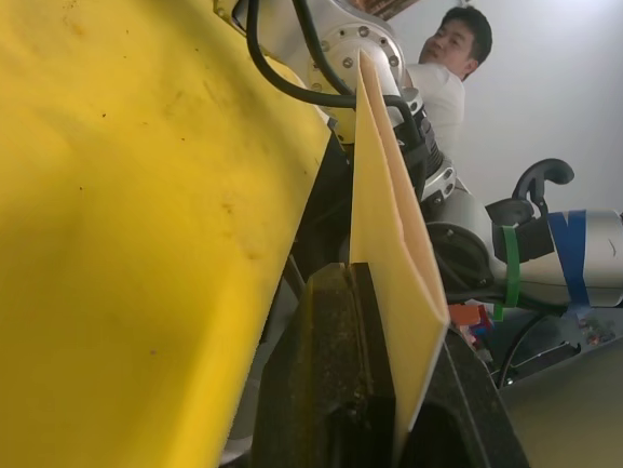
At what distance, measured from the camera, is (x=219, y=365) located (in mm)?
179

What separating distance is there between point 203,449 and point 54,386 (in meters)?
0.06

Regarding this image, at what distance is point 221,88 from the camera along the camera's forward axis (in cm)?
27.8

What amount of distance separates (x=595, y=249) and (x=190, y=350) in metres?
0.27

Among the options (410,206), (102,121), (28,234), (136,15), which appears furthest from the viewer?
(136,15)

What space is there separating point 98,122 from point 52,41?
35 millimetres

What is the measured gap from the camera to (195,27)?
279 millimetres

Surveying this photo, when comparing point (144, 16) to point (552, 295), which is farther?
point (552, 295)

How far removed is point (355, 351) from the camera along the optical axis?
6.2 cm

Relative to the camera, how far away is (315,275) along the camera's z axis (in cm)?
7.7

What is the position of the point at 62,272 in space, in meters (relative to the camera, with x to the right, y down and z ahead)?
(-0.079, 0.012, 0.135)

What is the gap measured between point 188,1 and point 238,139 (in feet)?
0.33

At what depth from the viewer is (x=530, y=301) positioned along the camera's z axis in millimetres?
305

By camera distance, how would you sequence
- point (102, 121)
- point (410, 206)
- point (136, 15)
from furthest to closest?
point (136, 15), point (102, 121), point (410, 206)

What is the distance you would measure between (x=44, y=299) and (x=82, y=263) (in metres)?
0.02

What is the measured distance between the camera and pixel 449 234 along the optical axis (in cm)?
29.5

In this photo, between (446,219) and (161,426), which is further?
(446,219)

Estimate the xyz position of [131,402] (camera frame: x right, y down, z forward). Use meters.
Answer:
(-0.058, 0.055, 0.138)

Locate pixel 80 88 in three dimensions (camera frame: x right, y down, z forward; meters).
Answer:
(-0.093, -0.059, 0.173)

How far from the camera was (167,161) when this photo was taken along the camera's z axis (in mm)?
204

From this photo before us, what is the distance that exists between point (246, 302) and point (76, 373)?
9.5 centimetres

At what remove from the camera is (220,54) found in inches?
11.60

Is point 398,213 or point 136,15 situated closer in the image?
point 398,213
